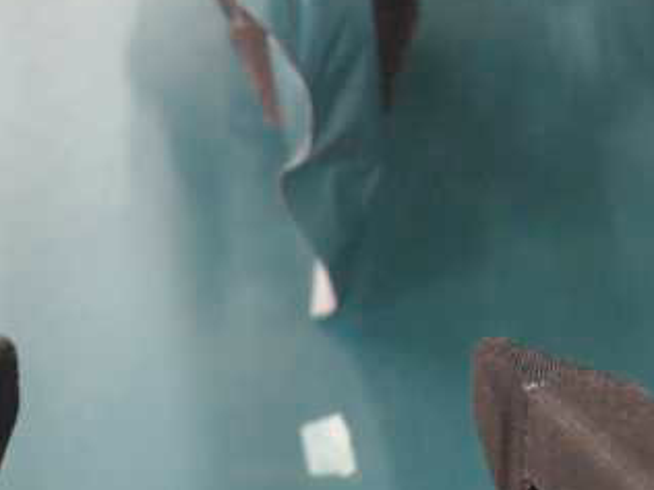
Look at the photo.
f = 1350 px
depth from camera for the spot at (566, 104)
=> 388 mm
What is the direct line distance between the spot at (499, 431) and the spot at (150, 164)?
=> 257 mm
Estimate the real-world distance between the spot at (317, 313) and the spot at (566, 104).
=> 94 mm
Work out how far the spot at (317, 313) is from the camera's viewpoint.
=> 367 mm
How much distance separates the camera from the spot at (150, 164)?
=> 385 mm
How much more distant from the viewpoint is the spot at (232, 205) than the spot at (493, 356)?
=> 236 mm
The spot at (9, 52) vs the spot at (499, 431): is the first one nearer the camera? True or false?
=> false
